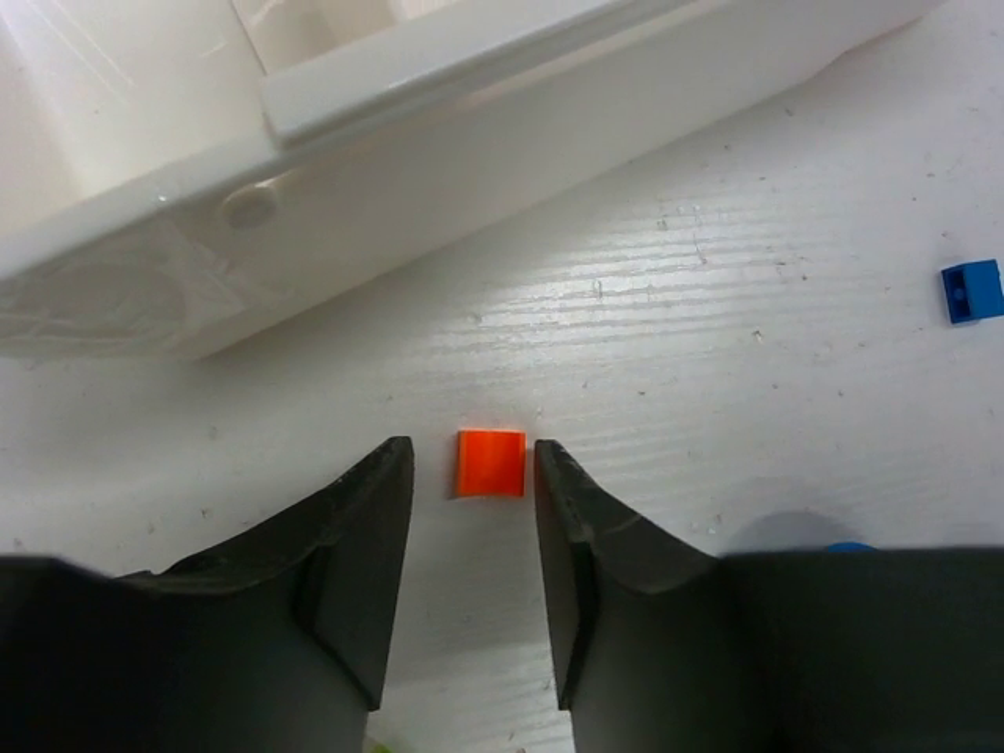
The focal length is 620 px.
The stray orange brick near column 490, row 455 is approximately 1.6 cm in width.
